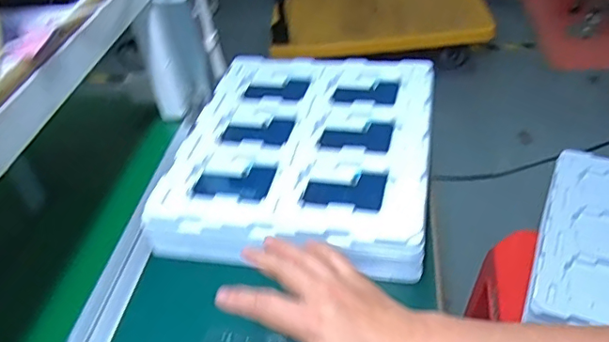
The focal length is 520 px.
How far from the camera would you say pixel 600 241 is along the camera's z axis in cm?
69.4

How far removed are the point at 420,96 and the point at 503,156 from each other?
5.059ft

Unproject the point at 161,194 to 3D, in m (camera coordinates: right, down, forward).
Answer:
(-0.148, 0.024, 0.541)

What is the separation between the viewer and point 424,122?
60.3 cm

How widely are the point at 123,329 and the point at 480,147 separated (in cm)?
183.8

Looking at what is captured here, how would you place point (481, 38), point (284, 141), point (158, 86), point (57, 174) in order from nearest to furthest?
point (284, 141), point (158, 86), point (57, 174), point (481, 38)

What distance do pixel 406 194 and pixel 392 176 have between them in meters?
0.036

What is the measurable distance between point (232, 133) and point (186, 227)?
0.491ft

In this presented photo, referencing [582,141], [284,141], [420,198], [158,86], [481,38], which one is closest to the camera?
[420,198]

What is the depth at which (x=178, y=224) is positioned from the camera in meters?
0.527

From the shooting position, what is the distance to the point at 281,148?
1.966ft

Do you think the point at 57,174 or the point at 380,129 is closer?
the point at 380,129

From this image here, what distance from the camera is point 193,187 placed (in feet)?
1.833

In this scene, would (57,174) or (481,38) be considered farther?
(481,38)

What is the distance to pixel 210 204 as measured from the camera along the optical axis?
0.537m

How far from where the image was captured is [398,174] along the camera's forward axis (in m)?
0.547

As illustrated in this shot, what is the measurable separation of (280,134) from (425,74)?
213mm

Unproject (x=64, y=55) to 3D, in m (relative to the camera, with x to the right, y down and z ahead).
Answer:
(-0.221, -0.106, 0.484)

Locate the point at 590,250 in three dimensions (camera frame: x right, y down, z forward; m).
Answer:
(0.373, 0.104, 0.684)

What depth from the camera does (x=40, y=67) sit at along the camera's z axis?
446mm

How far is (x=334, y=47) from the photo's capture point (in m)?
2.104

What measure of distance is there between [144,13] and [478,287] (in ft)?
2.228

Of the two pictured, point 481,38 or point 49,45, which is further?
point 481,38
